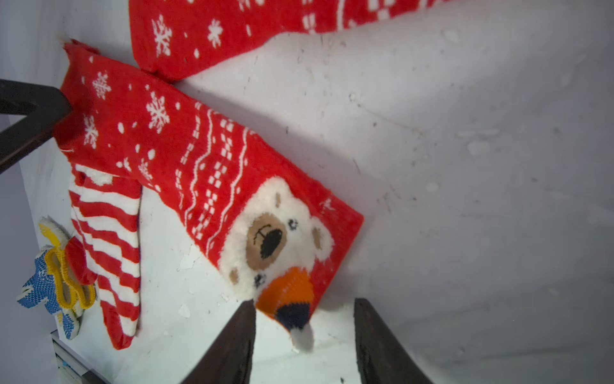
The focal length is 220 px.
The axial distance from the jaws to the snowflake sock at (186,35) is 87 millimetres.
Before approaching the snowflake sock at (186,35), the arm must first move 69 millimetres left and 106 millimetres up.
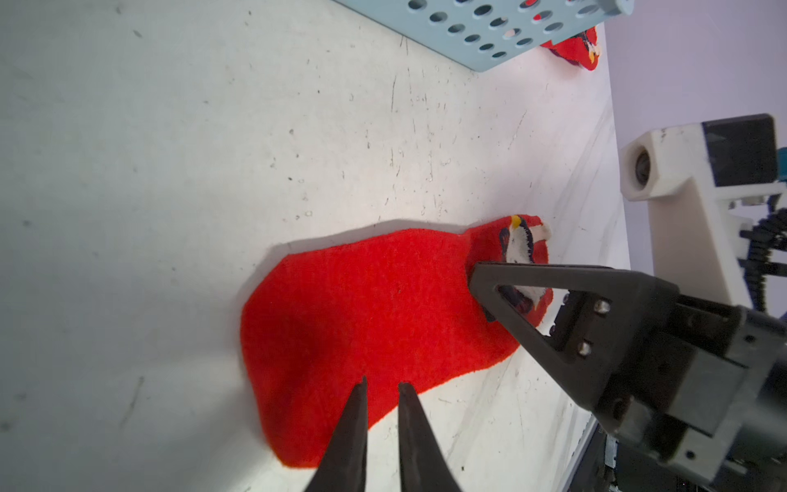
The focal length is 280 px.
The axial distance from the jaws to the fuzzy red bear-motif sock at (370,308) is 40 millimetres.
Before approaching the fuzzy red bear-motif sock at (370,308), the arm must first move 8 millimetres left and 4 millimetres up.
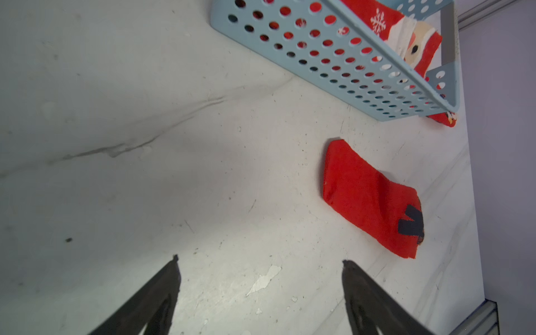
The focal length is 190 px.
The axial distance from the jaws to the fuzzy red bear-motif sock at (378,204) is 144 millimetres.
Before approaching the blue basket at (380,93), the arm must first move 131 millimetres right and 60 millimetres up.
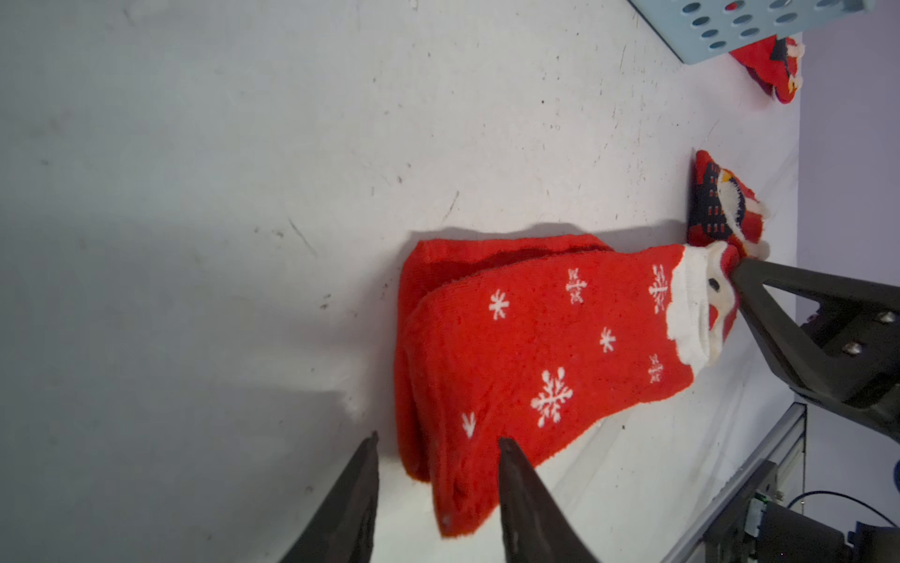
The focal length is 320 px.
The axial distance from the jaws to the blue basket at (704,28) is 177 millimetres.
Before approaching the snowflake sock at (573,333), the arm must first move 55 millimetres right and 8 millimetres up.
